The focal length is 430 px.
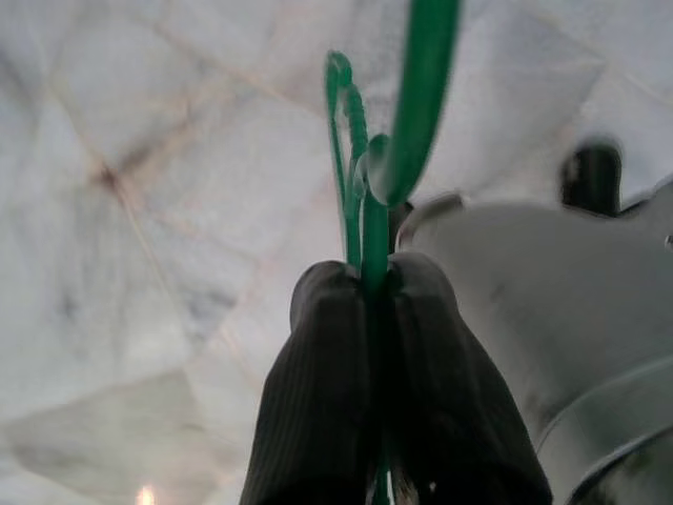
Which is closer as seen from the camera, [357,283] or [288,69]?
[357,283]

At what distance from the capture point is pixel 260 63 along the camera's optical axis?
0.61 metres

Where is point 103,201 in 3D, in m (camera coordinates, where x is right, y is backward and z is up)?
(-0.374, -0.671, 0.077)

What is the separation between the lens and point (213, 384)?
72.9cm

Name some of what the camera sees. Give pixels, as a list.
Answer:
- green hanger (368,179)

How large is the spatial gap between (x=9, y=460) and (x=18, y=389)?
0.17 meters

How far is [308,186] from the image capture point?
0.64 m

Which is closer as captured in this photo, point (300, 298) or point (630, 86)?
point (300, 298)

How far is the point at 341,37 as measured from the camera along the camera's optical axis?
0.59m

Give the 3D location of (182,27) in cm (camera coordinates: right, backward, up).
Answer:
(-22.7, -61.0, 32.0)

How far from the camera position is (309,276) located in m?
0.09

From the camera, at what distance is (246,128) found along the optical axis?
2.069 ft

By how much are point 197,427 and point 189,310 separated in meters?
0.23

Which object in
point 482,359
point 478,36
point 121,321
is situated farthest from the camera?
point 121,321

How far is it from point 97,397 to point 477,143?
781 mm

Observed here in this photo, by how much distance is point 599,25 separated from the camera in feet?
1.88

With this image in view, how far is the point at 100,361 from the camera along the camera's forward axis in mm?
742

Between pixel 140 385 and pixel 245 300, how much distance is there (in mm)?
260
